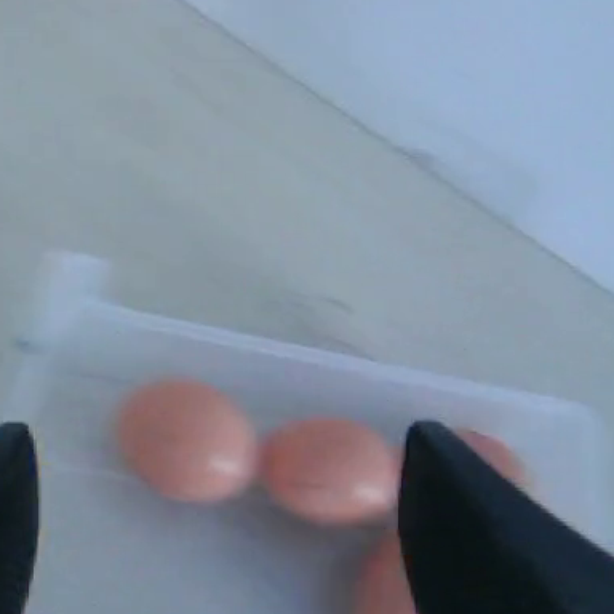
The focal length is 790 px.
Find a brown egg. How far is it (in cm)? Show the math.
Position in the image: (189, 442)
Edges: (119, 442), (256, 442)
Size in the image = 256 − 119 = 137 px
Physical size ≈ 5.5 cm
Distance from the camera = focal length × physical size / size in the image = 790 × 5.5 / 137 = 31.7 cm
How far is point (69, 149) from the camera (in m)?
0.409
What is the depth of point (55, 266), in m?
0.369
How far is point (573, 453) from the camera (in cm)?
39.5
